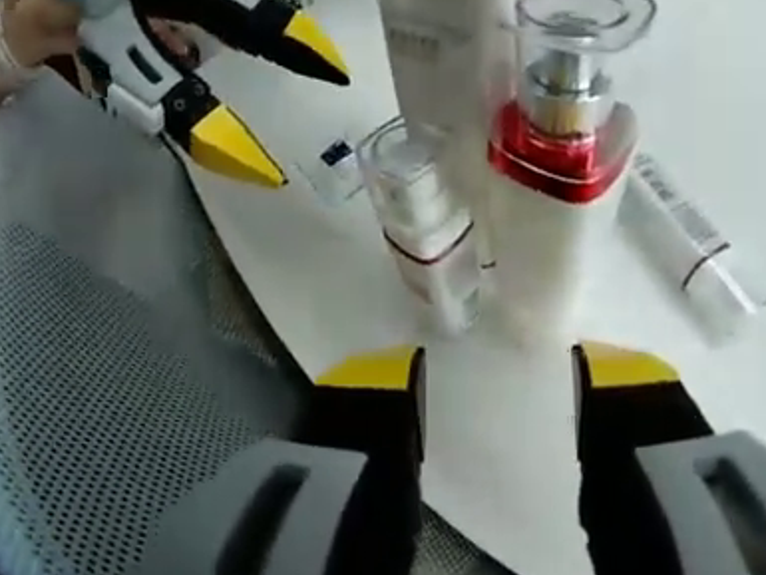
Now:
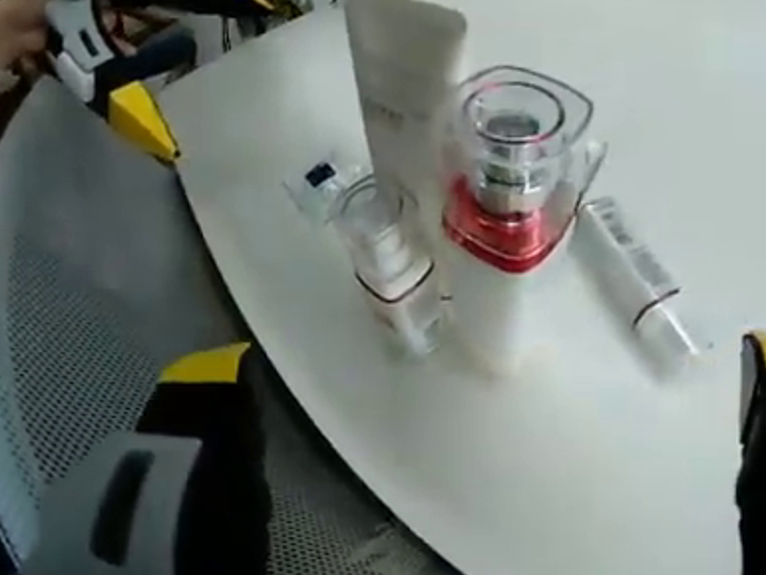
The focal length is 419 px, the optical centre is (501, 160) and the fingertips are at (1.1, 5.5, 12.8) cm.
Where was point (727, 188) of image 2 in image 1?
[759, 147]
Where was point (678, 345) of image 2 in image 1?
[732, 303]
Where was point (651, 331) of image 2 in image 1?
[703, 290]
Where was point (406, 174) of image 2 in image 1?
[442, 113]
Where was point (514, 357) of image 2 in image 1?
[568, 314]
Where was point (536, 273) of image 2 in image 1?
[600, 205]
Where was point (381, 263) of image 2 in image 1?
[416, 213]
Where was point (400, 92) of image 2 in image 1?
[435, 12]
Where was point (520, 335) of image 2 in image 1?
[576, 284]
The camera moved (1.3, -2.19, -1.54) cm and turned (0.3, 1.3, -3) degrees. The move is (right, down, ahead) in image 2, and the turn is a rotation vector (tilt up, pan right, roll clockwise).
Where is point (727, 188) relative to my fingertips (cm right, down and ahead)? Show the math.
Same point in image 1: (759, 147)
Lens distortion: too large to triangulate
Depth ≈ 31.1 cm
Right of the camera ≈ 18.7 cm
Down from the camera ≈ 2.3 cm
From the fingertips = (right, down, depth) - fingertips = (18.7, 2.3, 31.1) - (1.1, 5.5, 12.8) = (17.6, -3.2, 18.3) cm
Between the fingers? no
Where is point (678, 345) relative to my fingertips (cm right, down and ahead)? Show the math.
Same point in image 1: (732, 303)
Lens distortion: too large to triangulate
Depth ≈ 20.0 cm
Right of the camera ≈ 9.8 cm
Down from the camera ≈ 10.2 cm
From the fingertips = (right, down, depth) - fingertips = (9.8, 10.2, 20.0) - (1.1, 5.5, 12.8) = (8.7, 4.7, 7.2) cm
Between the fingers? no
